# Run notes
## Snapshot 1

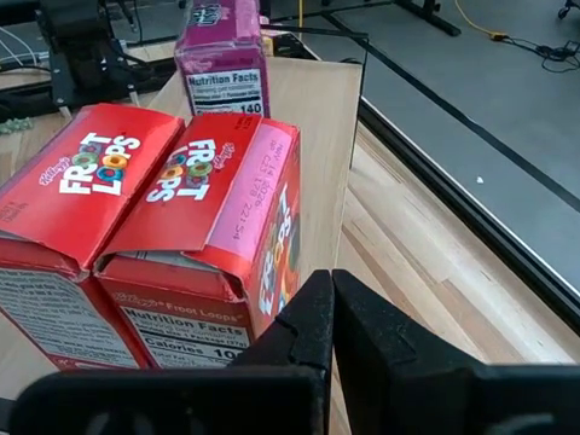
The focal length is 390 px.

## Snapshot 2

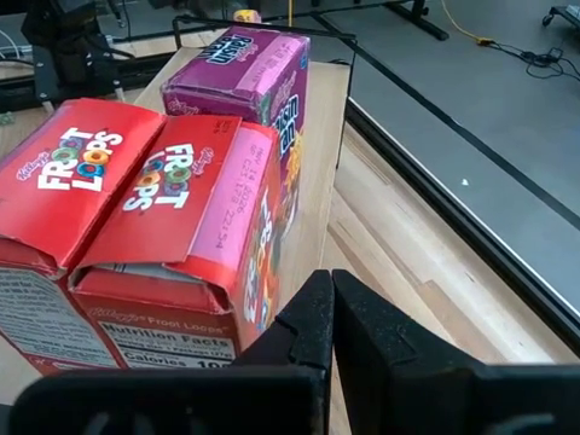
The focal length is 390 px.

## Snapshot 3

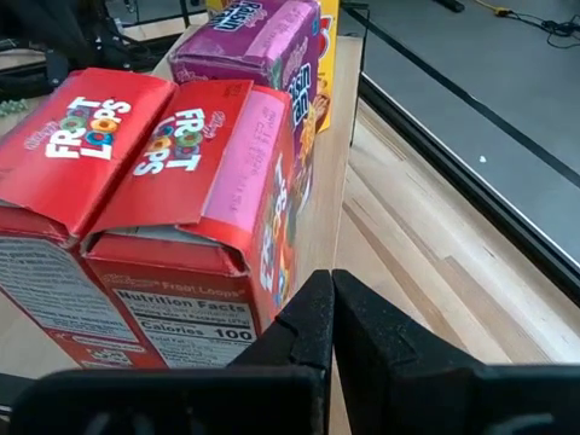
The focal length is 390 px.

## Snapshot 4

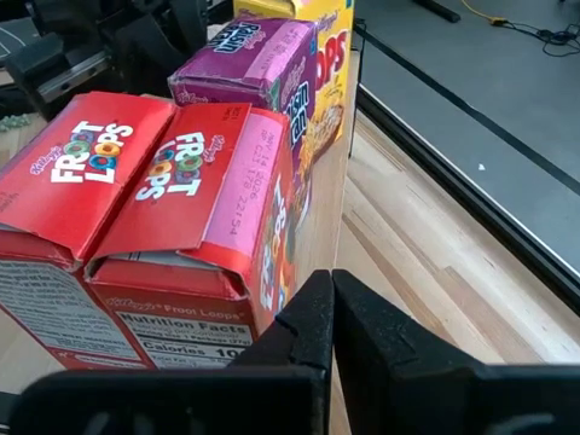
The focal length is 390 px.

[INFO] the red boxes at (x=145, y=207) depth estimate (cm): 10.0
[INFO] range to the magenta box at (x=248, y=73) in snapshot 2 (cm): 15.9
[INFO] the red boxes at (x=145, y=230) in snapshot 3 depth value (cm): 9.1
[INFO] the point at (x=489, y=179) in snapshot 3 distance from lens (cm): 172.9
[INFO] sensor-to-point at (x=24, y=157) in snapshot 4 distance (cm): 11.3
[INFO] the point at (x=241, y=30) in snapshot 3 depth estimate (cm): 15.6
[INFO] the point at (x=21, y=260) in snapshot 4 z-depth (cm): 10.0
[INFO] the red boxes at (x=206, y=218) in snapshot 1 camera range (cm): 10.1
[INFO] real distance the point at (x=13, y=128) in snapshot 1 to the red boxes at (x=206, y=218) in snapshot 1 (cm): 65.2
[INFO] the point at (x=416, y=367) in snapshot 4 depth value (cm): 5.7
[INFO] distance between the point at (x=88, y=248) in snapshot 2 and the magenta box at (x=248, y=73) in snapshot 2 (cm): 9.4
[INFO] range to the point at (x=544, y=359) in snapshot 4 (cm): 34.7
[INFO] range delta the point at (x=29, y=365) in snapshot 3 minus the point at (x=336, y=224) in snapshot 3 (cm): 8.6
